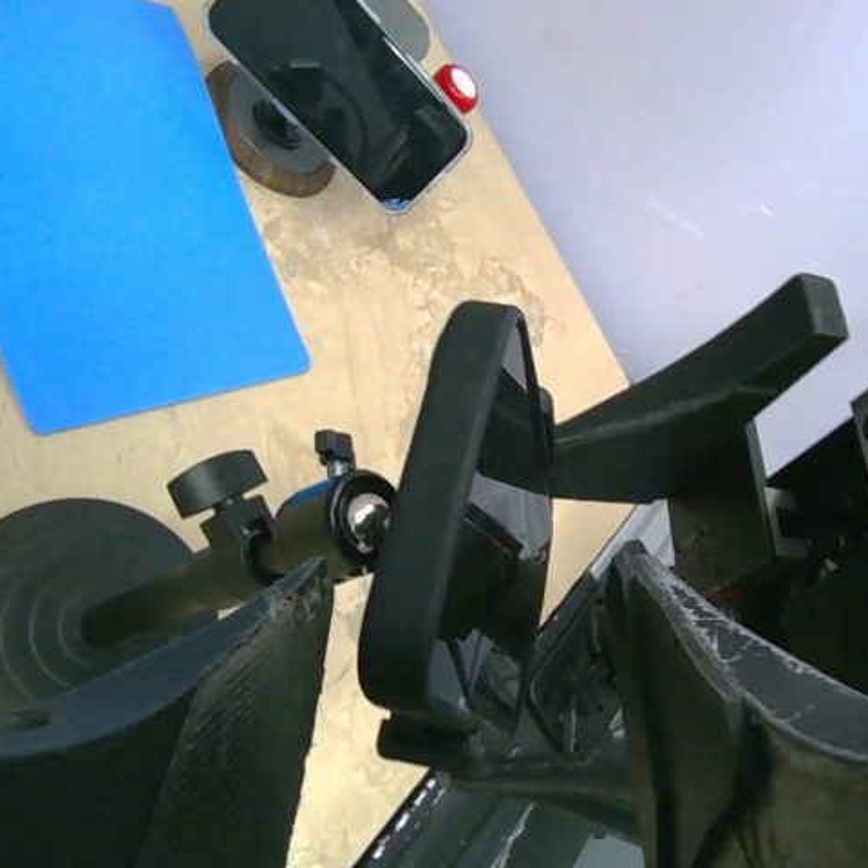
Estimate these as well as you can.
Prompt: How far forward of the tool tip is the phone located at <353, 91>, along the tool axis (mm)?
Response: 363

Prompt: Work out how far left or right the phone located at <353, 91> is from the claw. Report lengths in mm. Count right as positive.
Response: -91

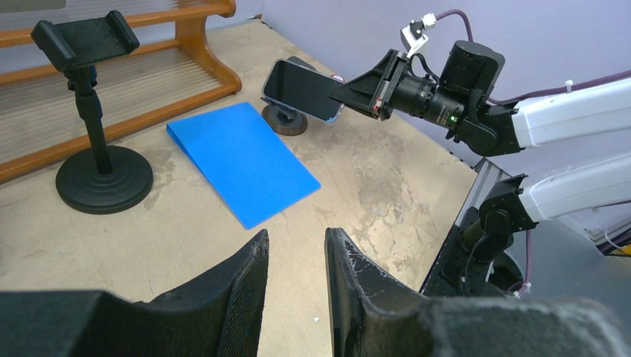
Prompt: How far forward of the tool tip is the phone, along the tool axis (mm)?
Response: 412

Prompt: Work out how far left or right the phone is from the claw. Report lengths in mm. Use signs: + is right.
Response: -33

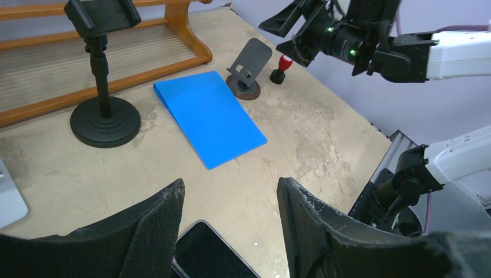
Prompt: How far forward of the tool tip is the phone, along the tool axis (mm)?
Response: 36

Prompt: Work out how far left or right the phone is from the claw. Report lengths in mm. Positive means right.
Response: -52

